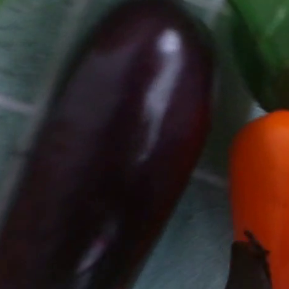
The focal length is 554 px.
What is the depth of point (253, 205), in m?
0.13
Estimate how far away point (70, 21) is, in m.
0.17
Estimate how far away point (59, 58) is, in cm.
16.5
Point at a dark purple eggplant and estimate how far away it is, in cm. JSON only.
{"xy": [109, 160], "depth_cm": 13.0}
